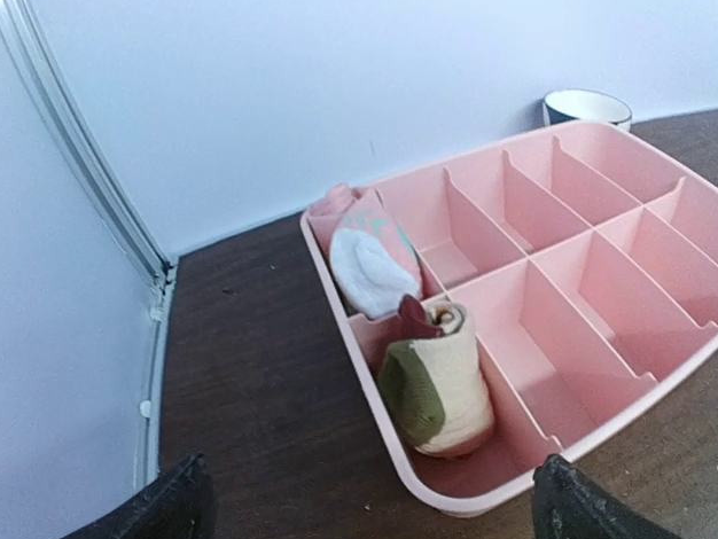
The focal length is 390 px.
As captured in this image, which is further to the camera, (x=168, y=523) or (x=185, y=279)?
(x=185, y=279)

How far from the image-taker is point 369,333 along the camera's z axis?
0.213 meters

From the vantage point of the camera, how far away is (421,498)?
5.00 inches

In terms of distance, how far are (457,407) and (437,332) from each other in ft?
0.125

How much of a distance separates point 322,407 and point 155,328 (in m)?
0.244

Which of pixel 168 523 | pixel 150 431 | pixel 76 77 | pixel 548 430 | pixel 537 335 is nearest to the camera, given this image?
pixel 168 523

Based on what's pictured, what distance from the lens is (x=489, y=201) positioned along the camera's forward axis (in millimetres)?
334

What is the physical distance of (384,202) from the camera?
30.5cm

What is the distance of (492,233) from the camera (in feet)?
0.862

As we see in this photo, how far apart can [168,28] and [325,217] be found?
0.901 ft

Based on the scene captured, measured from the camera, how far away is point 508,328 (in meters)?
0.265

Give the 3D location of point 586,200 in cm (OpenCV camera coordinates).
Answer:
(20.4, -6.4, 30.3)

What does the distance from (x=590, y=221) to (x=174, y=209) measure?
0.456 metres

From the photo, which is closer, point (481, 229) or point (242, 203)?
point (481, 229)

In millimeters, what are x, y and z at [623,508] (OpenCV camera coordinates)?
(55, 50, 57)

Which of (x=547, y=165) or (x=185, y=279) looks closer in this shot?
(x=547, y=165)

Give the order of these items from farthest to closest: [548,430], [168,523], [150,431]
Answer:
1. [150,431]
2. [548,430]
3. [168,523]

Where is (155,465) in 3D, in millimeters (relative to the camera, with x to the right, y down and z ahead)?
(-161, 152, 248)

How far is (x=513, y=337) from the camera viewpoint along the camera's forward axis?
25.9 cm

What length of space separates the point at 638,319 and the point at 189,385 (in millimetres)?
347

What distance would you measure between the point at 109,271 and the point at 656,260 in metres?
0.520

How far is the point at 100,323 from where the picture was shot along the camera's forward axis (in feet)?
1.059

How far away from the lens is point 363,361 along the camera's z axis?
17.8 centimetres
